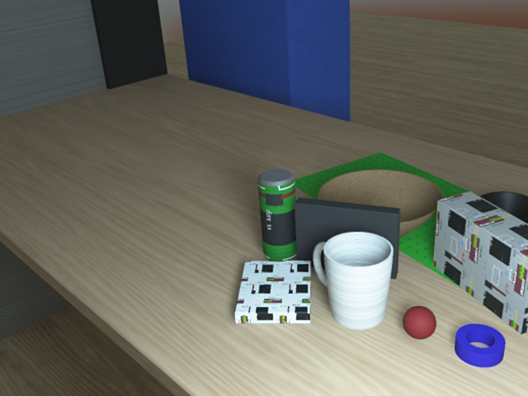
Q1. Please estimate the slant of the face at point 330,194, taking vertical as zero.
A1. 36 degrees

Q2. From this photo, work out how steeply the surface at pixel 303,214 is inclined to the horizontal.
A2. 90 degrees

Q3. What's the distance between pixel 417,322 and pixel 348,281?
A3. 0.09 meters

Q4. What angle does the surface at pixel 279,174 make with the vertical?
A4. 90 degrees

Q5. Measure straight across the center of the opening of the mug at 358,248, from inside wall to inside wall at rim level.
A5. 0.08 meters

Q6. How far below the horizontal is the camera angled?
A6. 26 degrees

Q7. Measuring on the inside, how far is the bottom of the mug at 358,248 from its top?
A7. 0.09 meters

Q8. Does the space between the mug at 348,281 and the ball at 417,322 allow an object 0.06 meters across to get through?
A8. no

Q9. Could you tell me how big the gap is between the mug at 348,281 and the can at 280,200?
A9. 0.08 meters

